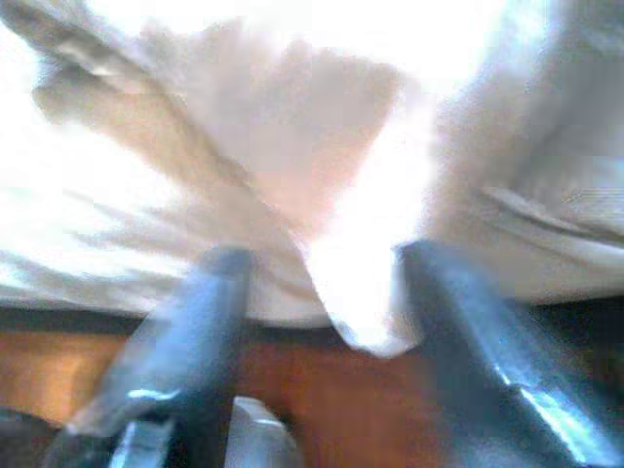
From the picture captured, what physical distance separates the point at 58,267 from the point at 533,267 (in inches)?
12.73

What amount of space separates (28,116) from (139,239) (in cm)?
11.6

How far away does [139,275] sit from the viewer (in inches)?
11.35

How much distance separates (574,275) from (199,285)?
21.3 centimetres

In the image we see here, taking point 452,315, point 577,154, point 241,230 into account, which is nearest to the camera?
point 452,315

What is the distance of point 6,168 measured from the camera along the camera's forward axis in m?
0.275

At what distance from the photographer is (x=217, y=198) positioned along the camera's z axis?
253 millimetres

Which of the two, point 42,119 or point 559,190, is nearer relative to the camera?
point 559,190

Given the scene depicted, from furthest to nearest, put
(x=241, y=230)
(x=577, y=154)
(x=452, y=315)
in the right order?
(x=241, y=230)
(x=577, y=154)
(x=452, y=315)

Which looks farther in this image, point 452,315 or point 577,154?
point 577,154

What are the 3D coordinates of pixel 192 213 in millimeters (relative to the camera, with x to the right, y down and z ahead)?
(-80, -12, 262)

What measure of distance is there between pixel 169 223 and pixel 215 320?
0.220 meters

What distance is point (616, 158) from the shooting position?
15.9 cm

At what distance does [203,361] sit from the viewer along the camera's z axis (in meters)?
0.060

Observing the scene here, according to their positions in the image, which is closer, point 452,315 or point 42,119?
point 452,315

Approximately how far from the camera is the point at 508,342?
0.200 feet

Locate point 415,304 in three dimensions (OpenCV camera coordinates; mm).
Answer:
(23, 17, 89)

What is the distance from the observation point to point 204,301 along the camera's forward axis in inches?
2.74

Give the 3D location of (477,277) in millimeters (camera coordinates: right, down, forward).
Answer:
(32, 9, 75)

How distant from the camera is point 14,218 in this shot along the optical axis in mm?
284

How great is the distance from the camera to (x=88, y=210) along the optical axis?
0.921 feet

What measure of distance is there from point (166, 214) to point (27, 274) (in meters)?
0.128

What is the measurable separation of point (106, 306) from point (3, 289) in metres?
0.076
